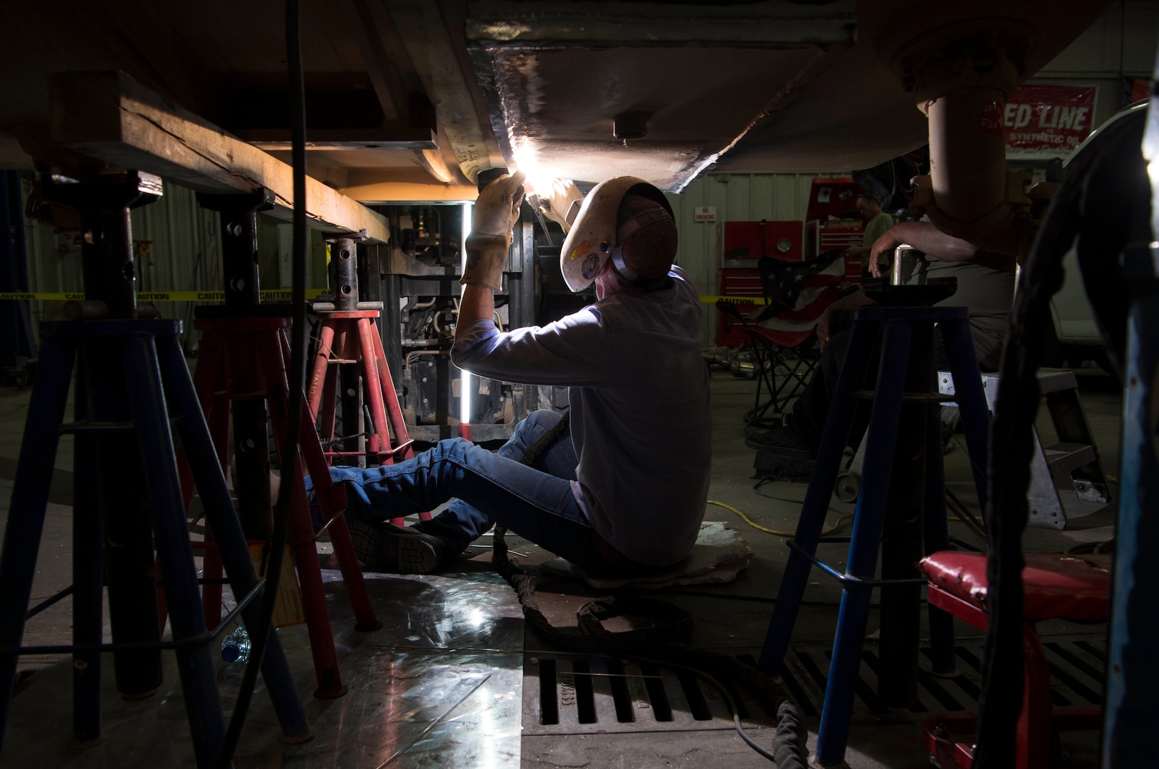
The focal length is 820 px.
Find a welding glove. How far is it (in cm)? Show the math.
Location: (493, 231)
Endpoints: (478, 284), (507, 175)
Size in pixels = sqrt((507 - 478)^2 + (284 - 175)^2) = 113 px
Real size ≈ 25.2 cm
Depth = focal length * real size / size in pixels = 820 * 25.2 / 113 = 182.9 cm
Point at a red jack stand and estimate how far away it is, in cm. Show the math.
Location: (245, 390)
Endpoints: (203, 195), (335, 696)
Size in pixels = sqrt((335 - 203)^2 + (696 - 195)^2) = 518 px
Real size ≈ 92.2 cm
Depth = focal length * real size / size in pixels = 820 * 92.2 / 518 = 146.0 cm
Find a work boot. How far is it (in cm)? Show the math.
Location: (395, 547)
Endpoints: (350, 535), (446, 559)
Size in pixels = sqrt((446 - 350)^2 + (559 - 535)^2) = 99 px
Real size ≈ 23.4 cm
Depth = focal length * real size / size in pixels = 820 * 23.4 / 99 = 193.8 cm
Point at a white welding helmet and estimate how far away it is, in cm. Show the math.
Location: (605, 231)
Endpoints: (566, 281), (646, 181)
Size in pixels = sqrt((646 - 566)^2 + (281 - 181)^2) = 128 px
Real size ≈ 27.6 cm
Depth = focal length * real size / size in pixels = 820 * 27.6 / 128 = 176.8 cm
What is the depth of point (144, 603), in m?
1.291
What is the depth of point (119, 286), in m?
1.264
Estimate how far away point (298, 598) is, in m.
1.433
